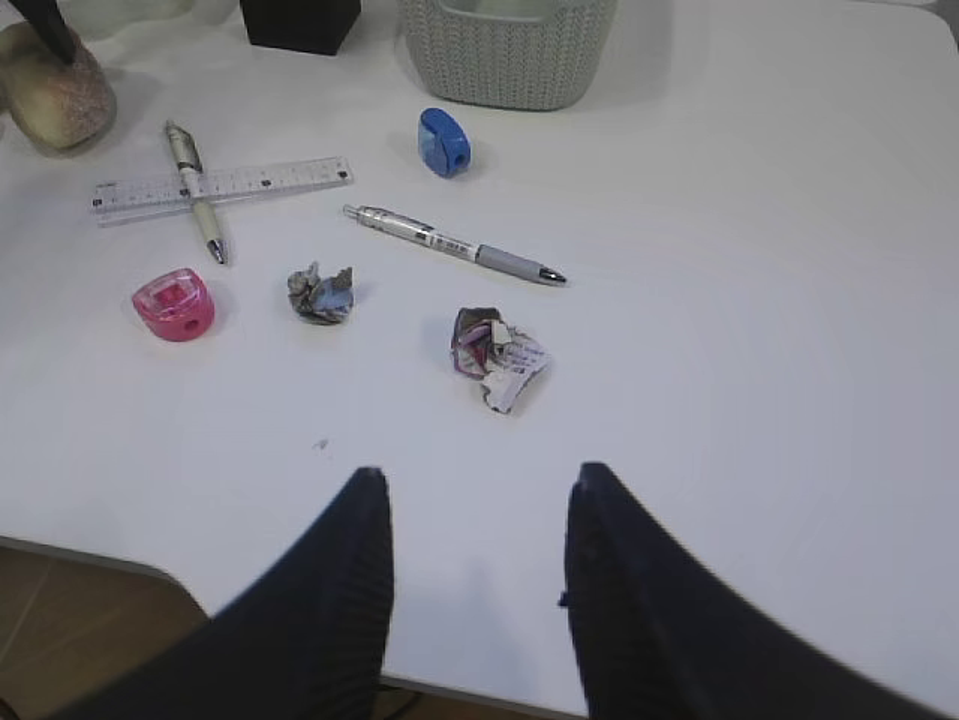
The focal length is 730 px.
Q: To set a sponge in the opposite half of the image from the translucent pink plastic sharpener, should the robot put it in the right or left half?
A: right
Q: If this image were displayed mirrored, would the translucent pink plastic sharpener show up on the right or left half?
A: right
